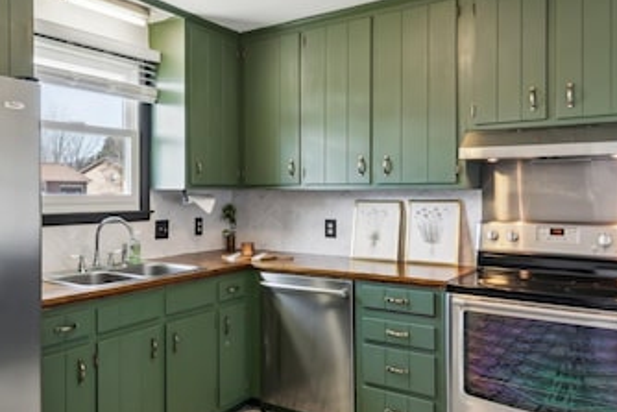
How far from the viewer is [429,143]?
3.39 m

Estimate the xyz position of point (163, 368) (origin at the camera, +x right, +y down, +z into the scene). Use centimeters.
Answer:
(-75, 84, 293)

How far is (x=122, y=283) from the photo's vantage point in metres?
2.71

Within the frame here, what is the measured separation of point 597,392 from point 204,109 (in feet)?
8.30

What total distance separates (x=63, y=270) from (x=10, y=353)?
3.65 ft

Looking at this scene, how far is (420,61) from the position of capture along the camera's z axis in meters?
3.40

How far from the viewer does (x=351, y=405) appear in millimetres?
3267

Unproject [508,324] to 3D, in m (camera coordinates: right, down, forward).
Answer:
(0.88, 0.53, 2.81)

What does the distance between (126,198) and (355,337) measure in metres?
1.57

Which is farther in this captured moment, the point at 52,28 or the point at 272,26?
the point at 272,26

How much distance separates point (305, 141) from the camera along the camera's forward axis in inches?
148

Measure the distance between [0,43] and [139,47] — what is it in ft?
3.73

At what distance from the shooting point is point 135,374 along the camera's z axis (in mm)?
2748

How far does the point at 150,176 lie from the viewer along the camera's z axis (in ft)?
11.8

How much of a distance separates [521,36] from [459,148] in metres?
0.63

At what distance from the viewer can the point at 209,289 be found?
10.6ft

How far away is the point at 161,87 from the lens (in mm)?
3569

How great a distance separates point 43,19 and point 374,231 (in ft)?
7.49

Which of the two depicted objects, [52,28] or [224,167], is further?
[224,167]

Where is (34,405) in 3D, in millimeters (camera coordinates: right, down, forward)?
(-1003, 730, 2012)

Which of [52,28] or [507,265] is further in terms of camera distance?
[507,265]
